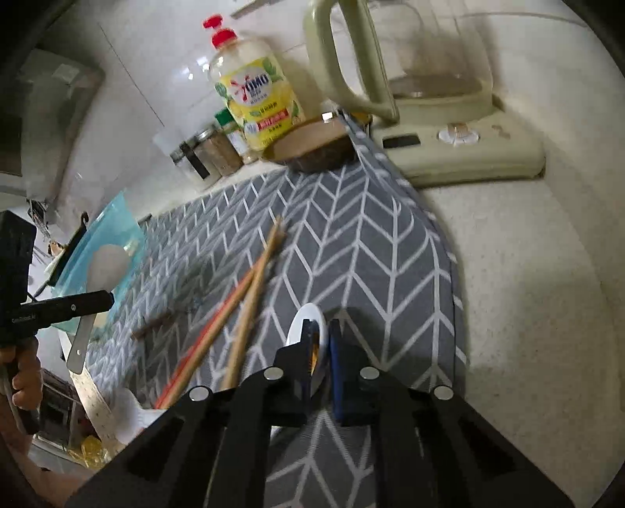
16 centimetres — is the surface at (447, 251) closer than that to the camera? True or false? True
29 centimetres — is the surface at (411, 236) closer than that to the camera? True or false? True
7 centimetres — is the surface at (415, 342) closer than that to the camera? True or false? False
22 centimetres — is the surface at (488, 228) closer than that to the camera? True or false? True
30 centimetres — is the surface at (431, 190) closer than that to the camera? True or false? True
